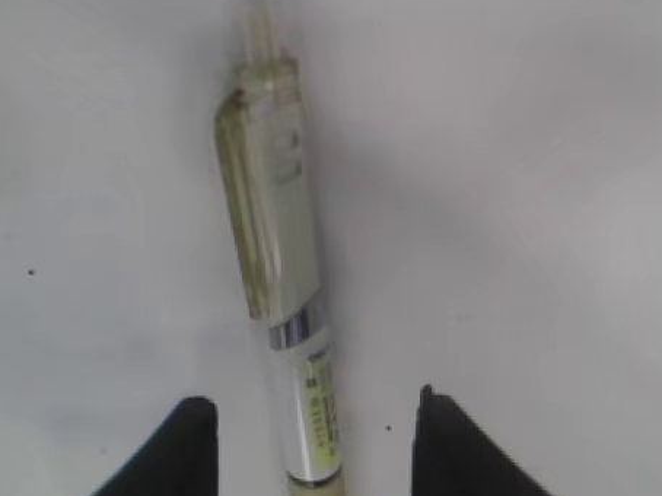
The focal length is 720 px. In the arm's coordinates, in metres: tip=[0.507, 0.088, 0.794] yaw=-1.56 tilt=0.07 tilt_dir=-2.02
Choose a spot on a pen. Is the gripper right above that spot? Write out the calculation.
Pen: pixel (261, 121)
Where the gripper would land: (307, 376)
Gap right in the picture ≈ -0.008 m
Gap up in the picture ≈ 0.050 m
Picture right, in the arm's axes = (cos(yaw), sin(yaw)) = (cos(-1.56), sin(-1.56)) = (0.011, -1.000)
Picture up, in the arm's axes = (-sin(yaw), cos(yaw)) = (1.000, 0.011)
Move = gap right · picture right + gap up · picture up = -0.008 · (0.011, -1.000) + 0.050 · (1.000, 0.011) = (0.050, 0.009) m
New position = tip + move = (0.507, 0.088) + (0.050, 0.009) = (0.557, 0.097) m
Distance to move = √(0.050² + 0.009²) = 0.051 m
Lined up (within 0.02 m)? 0.051 ≥ 0.02, so no
